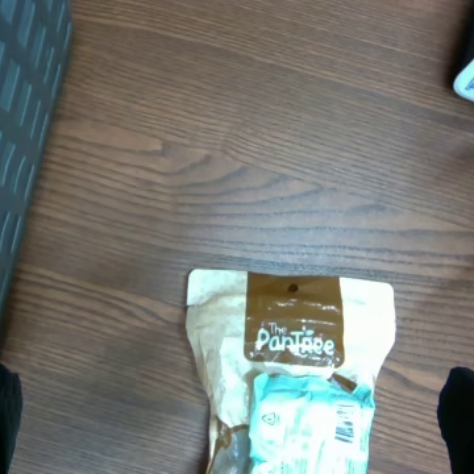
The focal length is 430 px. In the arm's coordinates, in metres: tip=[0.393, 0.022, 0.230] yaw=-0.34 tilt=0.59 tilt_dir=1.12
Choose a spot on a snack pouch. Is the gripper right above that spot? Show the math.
Snack pouch: at (291, 335)
Where the gripper would land: (197, 322)
Error right in the image ≈ 0.064 m
Error up in the image ≈ -0.008 m
Image right, in the arm's axes = (cos(yaw), sin(yaw)) = (cos(-0.34), sin(-0.34)) = (0.943, -0.333)
Image up, in the arm's axes = (-sin(yaw), cos(yaw)) = (0.333, 0.943)
Move = error right · image right + error up · image up = 0.064 · (0.943, -0.333) + (-0.008) · (0.333, 0.943) = (0.058, -0.029) m
New position = tip + move = (0.393, 0.022) + (0.058, -0.029) = (0.451, -0.007) m
Distance to move = √(0.058² + (-0.029)²) = 0.065 m
Lined up (within 0.02 m)? 0.065 ≥ 0.02, so no
